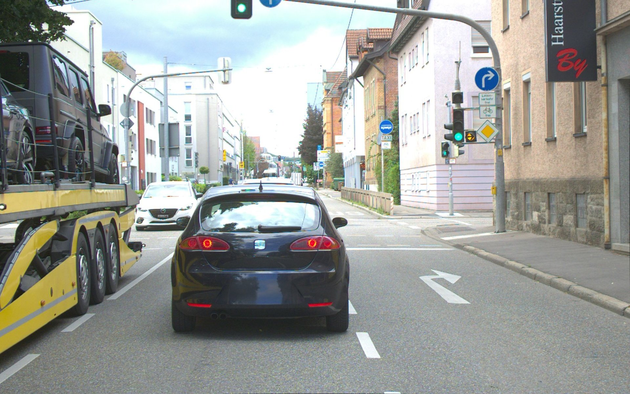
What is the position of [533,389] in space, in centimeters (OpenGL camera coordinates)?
(163, -144, -834)

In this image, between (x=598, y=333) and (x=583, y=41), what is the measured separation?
380 inches

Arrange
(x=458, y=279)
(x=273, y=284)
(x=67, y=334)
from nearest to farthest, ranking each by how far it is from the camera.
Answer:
(x=273, y=284) → (x=67, y=334) → (x=458, y=279)

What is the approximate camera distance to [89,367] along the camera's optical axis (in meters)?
9.28

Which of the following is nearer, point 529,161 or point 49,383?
point 49,383

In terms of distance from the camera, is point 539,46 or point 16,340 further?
point 539,46

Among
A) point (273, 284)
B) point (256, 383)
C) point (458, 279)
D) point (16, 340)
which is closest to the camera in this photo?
point (256, 383)

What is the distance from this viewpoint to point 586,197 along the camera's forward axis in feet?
71.9

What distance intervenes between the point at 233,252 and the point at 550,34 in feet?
53.3

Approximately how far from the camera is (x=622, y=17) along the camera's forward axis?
19.3 m

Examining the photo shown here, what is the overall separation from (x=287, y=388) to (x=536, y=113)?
19606mm

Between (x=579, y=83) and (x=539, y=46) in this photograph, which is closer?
(x=579, y=83)

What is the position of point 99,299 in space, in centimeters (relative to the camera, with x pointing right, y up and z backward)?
(-252, -125, -1332)

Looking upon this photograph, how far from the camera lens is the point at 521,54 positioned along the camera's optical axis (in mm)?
27882

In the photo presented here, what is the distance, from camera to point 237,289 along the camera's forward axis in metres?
10.0

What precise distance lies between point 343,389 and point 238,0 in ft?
64.8

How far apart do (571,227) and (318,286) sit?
14000mm

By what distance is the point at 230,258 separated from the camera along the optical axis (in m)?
10.2

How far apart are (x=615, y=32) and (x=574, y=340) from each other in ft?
31.5

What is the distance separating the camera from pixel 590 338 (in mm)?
10998

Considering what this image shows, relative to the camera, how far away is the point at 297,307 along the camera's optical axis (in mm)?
10034

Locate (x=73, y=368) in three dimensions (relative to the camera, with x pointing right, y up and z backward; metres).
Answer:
(-1.97, -1.43, -9.25)

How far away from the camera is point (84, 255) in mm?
12730
